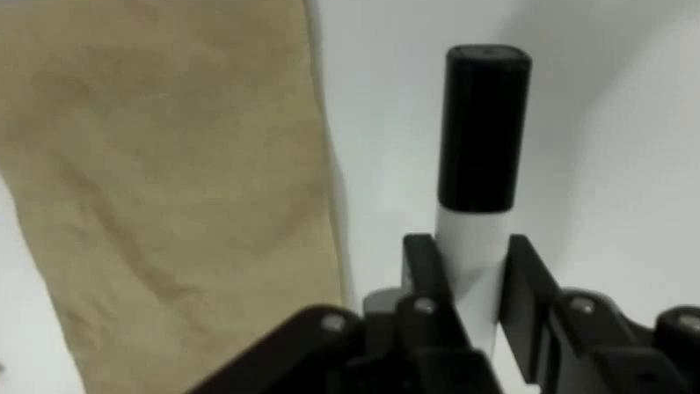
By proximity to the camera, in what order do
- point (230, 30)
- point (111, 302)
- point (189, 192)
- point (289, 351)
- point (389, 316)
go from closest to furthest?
point (289, 351) < point (389, 316) < point (230, 30) < point (189, 192) < point (111, 302)

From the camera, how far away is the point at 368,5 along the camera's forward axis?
0.180 m

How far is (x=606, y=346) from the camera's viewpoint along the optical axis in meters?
0.107

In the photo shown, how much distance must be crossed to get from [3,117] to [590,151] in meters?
0.181

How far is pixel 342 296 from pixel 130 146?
0.088 meters

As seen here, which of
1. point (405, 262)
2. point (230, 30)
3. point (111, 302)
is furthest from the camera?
point (111, 302)

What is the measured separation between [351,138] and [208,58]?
4.9cm

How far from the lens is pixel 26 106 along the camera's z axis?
0.194 meters

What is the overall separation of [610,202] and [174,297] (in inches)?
6.01

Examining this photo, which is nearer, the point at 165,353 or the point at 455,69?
the point at 455,69

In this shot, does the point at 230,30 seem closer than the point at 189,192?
Yes

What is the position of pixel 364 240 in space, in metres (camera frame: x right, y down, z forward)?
(0.005, 0.015, 0.220)

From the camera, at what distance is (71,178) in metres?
0.205

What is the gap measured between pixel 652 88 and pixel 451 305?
0.109m

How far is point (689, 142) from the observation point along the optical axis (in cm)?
20.2

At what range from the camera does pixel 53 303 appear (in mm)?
229

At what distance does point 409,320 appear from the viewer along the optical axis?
12.2cm

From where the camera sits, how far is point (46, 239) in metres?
0.216

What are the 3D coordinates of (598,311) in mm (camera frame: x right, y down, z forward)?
(49, 22, 126)

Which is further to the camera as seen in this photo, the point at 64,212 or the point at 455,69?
the point at 64,212

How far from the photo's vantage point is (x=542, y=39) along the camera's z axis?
18.5cm

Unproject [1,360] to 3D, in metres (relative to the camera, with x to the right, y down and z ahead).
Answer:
(-0.135, 0.063, 0.248)

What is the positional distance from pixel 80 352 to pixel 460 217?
16.2cm
